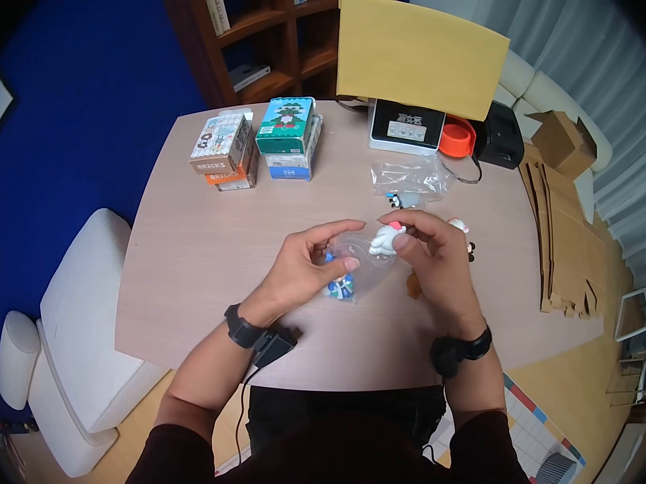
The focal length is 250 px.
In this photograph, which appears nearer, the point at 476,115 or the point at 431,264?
the point at 431,264

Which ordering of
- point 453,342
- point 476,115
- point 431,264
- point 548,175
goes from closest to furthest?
1. point 431,264
2. point 453,342
3. point 476,115
4. point 548,175

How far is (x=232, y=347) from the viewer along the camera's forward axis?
11.43 inches

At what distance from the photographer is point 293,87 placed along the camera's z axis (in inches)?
41.43

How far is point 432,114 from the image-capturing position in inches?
16.35

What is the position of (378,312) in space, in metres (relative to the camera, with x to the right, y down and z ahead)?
(0.092, 0.115, 0.391)

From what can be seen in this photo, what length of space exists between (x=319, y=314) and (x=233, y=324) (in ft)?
0.488

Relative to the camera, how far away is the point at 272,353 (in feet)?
1.017

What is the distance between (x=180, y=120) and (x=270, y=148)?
41.2 centimetres

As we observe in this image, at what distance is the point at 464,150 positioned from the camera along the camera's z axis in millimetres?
455

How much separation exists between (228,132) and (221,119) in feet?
0.148

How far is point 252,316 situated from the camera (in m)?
0.297

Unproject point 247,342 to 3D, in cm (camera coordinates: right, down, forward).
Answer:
(-10.2, 13.5, 30.5)

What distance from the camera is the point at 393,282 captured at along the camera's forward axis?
416mm

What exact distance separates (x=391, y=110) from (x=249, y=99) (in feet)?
2.763

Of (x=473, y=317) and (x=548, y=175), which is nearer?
(x=473, y=317)

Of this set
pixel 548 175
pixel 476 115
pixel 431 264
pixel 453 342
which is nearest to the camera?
pixel 431 264

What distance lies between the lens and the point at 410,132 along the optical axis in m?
0.459

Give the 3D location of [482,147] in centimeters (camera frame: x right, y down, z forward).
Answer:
(37.2, -22.6, 46.6)

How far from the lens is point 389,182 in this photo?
451 millimetres

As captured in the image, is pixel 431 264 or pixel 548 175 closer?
pixel 431 264

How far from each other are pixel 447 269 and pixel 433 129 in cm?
35.1

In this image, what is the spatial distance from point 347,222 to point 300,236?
0.213 feet
